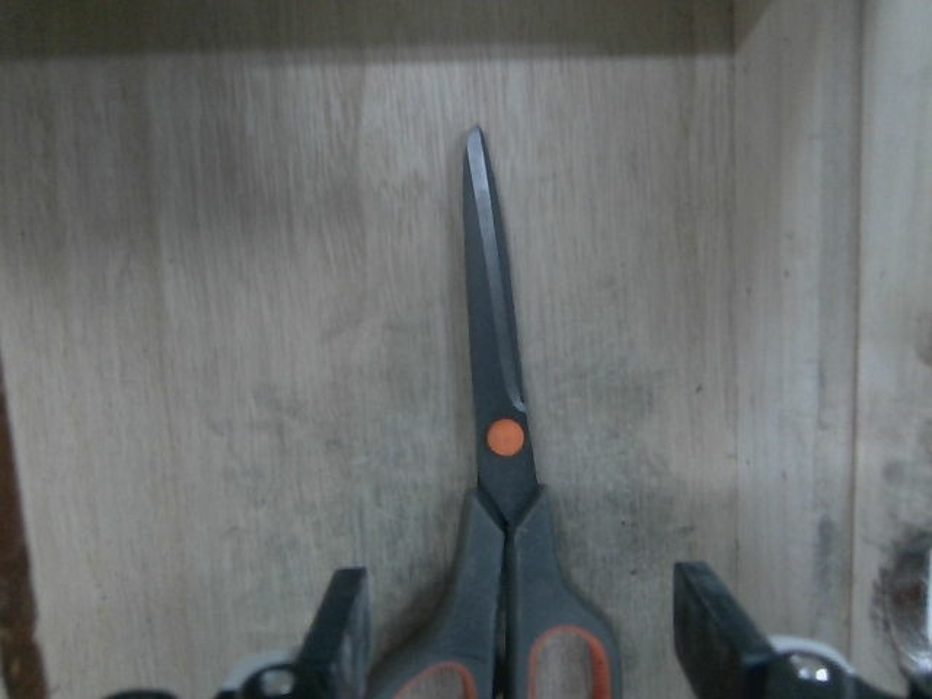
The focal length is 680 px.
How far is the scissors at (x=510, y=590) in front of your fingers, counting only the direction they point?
0.024 meters

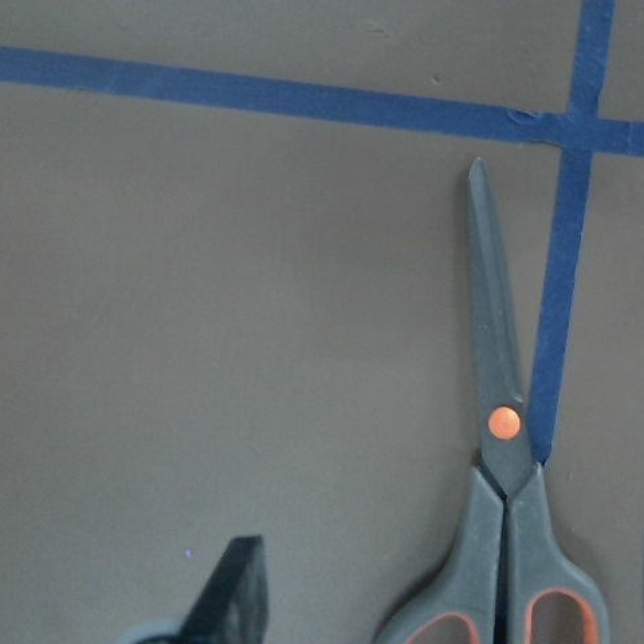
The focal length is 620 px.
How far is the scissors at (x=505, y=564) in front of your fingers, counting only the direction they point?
0.042 meters

